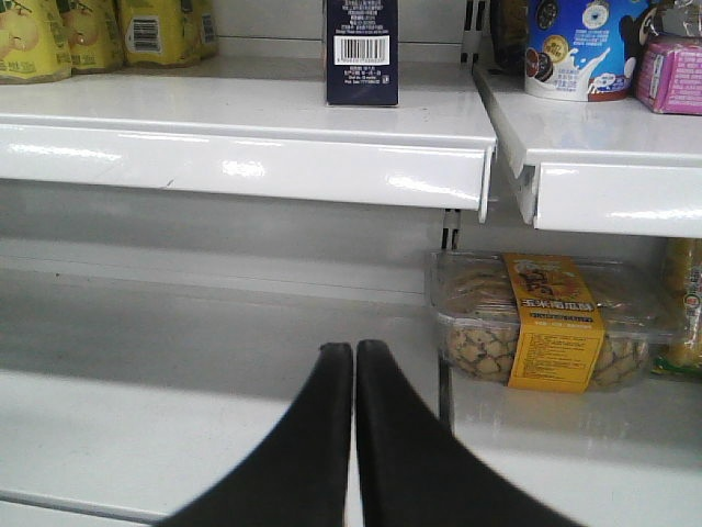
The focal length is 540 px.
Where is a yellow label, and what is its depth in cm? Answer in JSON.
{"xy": [562, 332], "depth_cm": 49.3}
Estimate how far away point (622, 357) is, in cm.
51.3
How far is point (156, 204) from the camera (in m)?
0.698
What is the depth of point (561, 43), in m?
0.340
